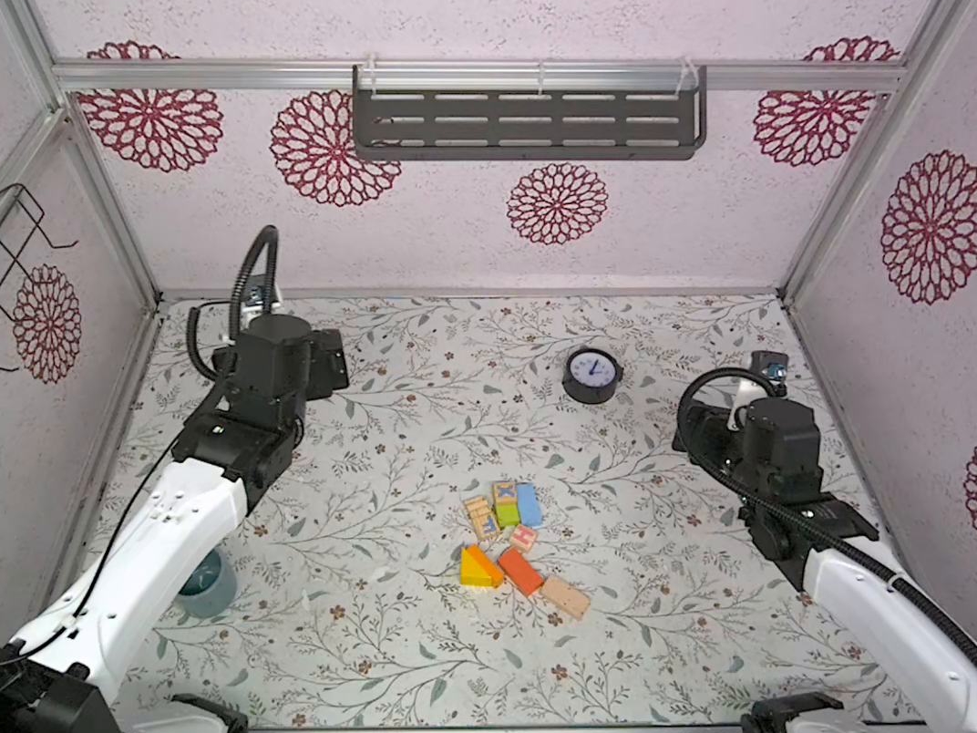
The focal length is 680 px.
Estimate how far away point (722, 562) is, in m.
0.918
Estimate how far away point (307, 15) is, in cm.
90.2
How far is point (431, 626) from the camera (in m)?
0.863
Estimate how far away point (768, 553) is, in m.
0.611
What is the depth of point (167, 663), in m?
0.838
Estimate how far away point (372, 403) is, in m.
1.087
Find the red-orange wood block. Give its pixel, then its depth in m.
(515, 565), 0.914 m
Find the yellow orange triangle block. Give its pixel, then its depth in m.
(476, 571), 0.885 m
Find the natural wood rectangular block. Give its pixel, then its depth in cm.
(559, 591), 88.6 cm
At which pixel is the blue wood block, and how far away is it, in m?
(530, 511), 0.955 m
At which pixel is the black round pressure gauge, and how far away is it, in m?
(591, 376), 1.086 m
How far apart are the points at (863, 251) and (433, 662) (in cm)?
91.3
